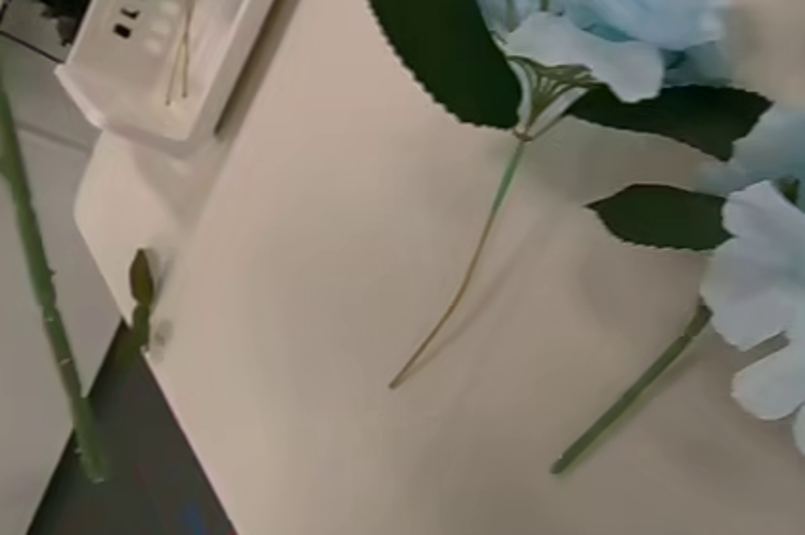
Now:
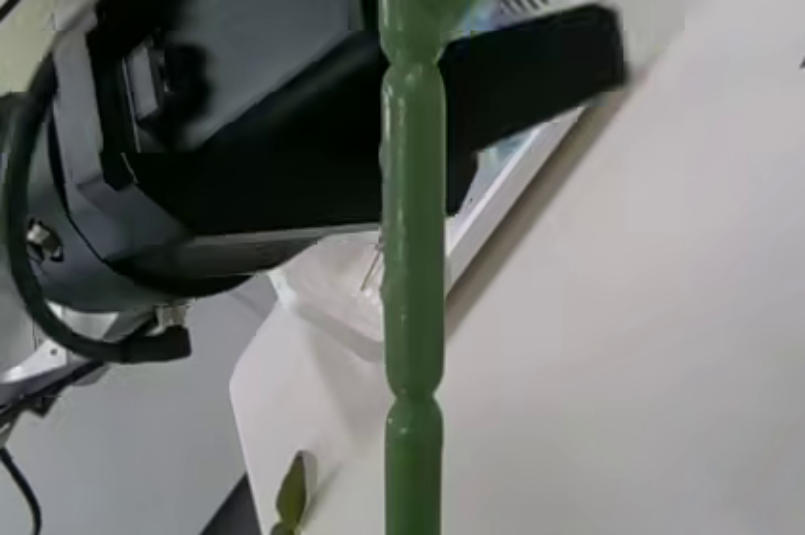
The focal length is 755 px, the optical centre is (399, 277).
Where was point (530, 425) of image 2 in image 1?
[300, 178]
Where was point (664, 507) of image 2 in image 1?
[380, 207]
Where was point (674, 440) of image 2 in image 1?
[384, 161]
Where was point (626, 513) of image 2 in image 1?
[359, 218]
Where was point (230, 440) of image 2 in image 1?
[101, 284]
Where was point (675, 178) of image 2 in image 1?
out of view
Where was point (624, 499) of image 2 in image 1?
[358, 210]
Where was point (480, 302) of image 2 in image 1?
[258, 94]
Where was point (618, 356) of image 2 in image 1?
[350, 112]
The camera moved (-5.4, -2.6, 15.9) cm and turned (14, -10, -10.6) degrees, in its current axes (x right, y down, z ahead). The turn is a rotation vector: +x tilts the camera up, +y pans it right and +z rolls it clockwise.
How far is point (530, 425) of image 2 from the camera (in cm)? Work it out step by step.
Same point in image 1: (300, 178)
Lens distortion: small
Without the rotation = (300, 178) rotated by (-14, 10, 10.6) degrees = (435, 359)
Disparity in x = 435 − 530 = -95 px
Pixels from centre = 435 − 399 = 36 px
Depth = (focal length × move right − pixels from centre × move ahead) / disparity = (755 × (-5.4) − 36 × 15.9) / (-95) = (-4077 − 572.4) / (-95) = -4649.4 / (-95) = 48.9 cm
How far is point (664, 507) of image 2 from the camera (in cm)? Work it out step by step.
Same point in image 1: (380, 207)
Lens distortion: small
Without the rotation = (380, 207) rotated by (-14, 10, 10.6) degrees = (509, 402)
Disparity in x = 509 − 664 = -155 px
Pixels from centre = 509 − 399 = 110 px
Depth = (focal length × move right − pixels from centre × move ahead) / disparity = (755 × (-5.4) − 110 × 15.9) / (-155) = (-4077 − 1749) / (-155) = -5826 / (-155) = 37.6 cm
